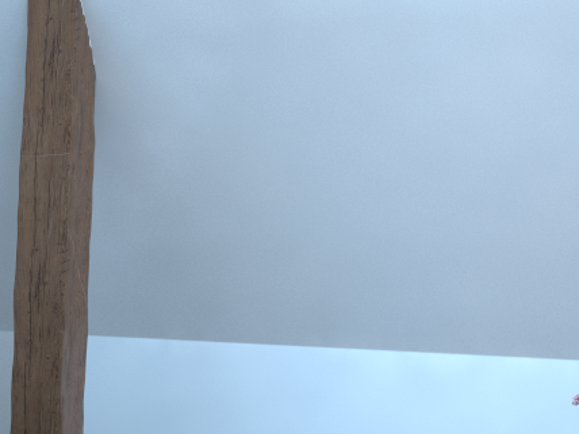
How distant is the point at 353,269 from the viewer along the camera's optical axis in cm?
359

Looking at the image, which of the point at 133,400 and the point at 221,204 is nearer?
the point at 221,204

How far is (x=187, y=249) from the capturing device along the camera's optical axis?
3.72 m

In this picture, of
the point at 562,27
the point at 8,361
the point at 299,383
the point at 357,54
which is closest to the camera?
the point at 562,27

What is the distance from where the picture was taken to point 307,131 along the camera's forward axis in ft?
11.1

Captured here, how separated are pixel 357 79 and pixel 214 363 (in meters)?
1.12

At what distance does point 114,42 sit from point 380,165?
0.83 metres

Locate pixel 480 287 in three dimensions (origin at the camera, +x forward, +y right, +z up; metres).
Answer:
(3.50, 0.56, -0.21)

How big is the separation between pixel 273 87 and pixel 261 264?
1.98 feet

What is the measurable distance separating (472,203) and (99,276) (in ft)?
4.09

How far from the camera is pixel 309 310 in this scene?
371cm

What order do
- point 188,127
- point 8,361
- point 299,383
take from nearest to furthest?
point 188,127, point 299,383, point 8,361

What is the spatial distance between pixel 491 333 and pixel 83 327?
3.92 ft

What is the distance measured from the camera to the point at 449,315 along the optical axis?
359 centimetres

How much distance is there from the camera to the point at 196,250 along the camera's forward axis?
12.2ft

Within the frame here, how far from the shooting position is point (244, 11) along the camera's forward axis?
325cm

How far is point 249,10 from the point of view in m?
3.24

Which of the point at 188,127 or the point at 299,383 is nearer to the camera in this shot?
the point at 188,127

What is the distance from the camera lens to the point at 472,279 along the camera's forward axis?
3.50m

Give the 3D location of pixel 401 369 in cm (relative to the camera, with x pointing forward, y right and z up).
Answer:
(369, 34, -47)

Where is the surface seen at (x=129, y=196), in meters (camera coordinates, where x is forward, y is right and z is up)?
(3.67, -0.48, 0.06)

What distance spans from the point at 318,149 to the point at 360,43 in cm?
36
